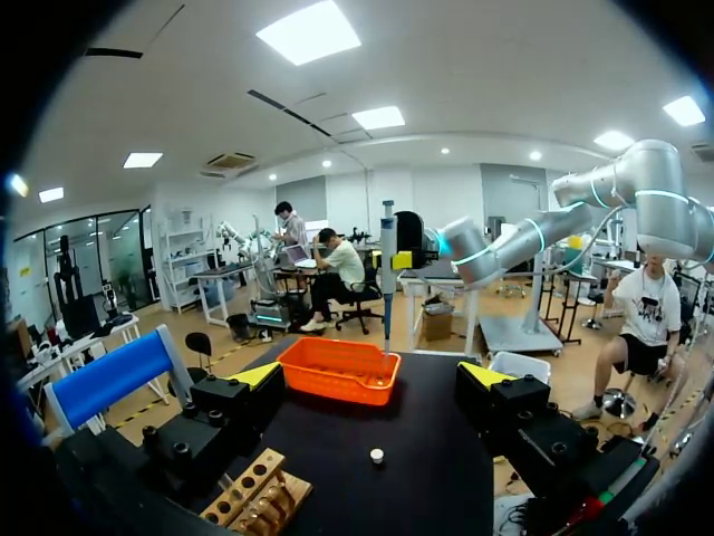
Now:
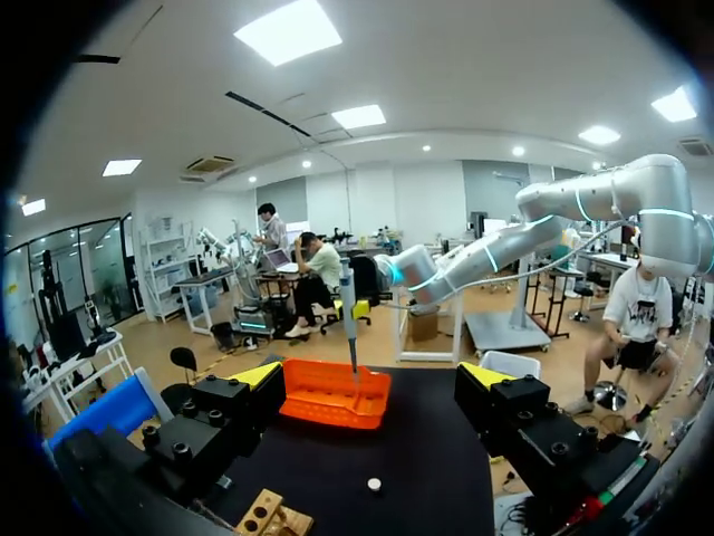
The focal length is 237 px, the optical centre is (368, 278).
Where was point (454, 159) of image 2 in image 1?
[472, 162]
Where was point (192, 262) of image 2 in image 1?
[210, 256]
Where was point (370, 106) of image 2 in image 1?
[389, 108]
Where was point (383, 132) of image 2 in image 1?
[402, 133]
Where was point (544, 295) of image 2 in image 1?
[558, 301]
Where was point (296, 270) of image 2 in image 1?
[314, 266]
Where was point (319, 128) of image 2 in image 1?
[339, 129]
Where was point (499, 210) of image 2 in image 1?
[516, 215]
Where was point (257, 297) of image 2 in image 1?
[274, 291]
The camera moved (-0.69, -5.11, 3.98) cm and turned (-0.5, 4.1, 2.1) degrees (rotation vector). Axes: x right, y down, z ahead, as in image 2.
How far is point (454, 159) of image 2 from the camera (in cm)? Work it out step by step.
Match in image 1: (472, 162)
Lens distortion: too large to triangulate
Depth ≈ 450.1 cm
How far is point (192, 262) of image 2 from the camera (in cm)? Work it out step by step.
Match in image 1: (210, 256)
Lens distortion: too large to triangulate
Depth ≈ 402.9 cm
